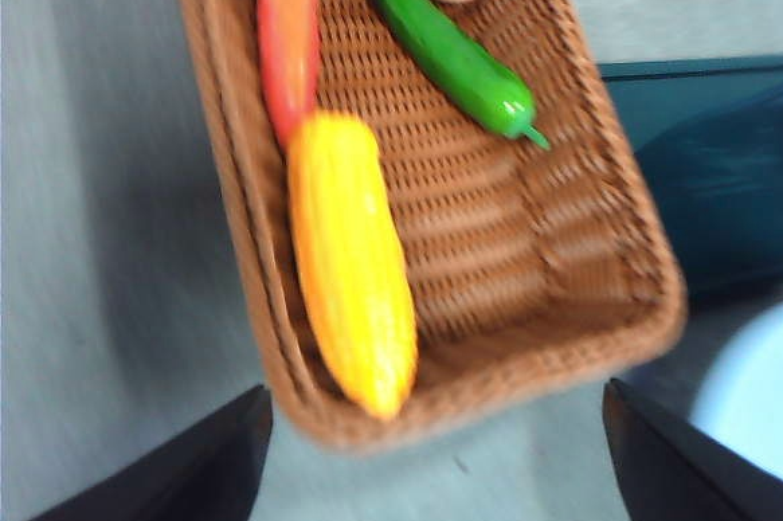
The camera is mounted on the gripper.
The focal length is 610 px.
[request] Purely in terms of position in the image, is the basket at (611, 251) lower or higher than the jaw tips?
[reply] higher
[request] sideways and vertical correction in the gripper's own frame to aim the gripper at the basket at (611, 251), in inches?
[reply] 3.5 inches to the right and 1.6 inches down
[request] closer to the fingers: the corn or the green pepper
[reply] the corn
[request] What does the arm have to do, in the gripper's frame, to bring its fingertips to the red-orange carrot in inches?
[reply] 2.9 inches to the left, 2.8 inches up and 8.2 inches forward
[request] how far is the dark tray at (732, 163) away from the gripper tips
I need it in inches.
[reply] 14.4 inches
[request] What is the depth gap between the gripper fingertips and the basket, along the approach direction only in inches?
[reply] 7.7 inches
